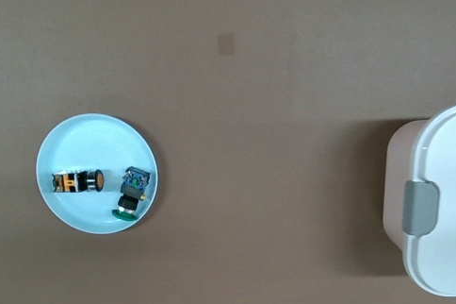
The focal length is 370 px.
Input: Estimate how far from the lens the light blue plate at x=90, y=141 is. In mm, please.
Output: 558 mm from the camera.
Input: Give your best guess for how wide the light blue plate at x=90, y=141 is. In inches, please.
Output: Best guess: 7.2 in.
